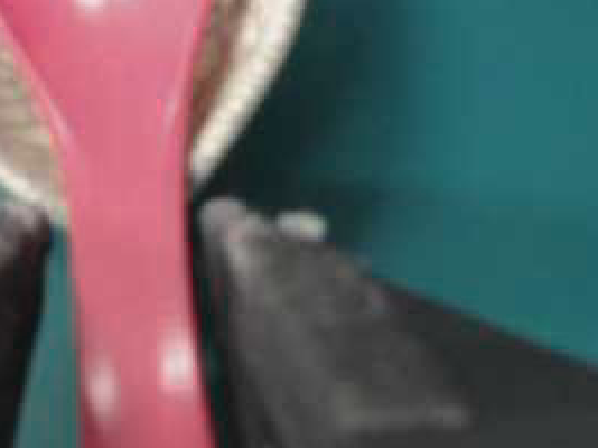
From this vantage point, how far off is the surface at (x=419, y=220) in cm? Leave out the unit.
20.3
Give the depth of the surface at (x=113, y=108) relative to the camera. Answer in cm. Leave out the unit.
18.2
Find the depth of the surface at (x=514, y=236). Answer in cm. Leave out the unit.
20.3
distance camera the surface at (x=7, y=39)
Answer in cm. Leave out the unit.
18.8
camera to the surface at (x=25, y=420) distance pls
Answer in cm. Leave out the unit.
18.4
